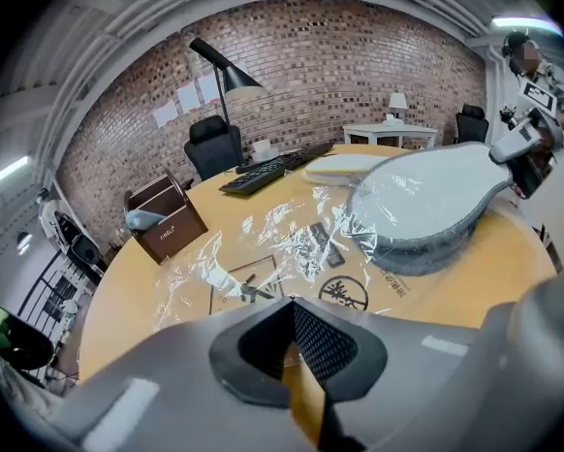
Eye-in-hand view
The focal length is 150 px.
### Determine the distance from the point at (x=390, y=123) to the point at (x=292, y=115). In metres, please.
about 0.976m

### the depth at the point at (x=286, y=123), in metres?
about 1.373m

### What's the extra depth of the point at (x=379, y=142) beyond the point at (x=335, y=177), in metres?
about 1.213m

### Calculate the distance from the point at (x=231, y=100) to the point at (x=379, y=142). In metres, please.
about 1.766m

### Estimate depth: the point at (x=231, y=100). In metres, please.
about 1.194m

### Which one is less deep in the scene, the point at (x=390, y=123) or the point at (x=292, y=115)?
the point at (x=390, y=123)

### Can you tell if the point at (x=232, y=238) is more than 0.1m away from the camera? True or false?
true

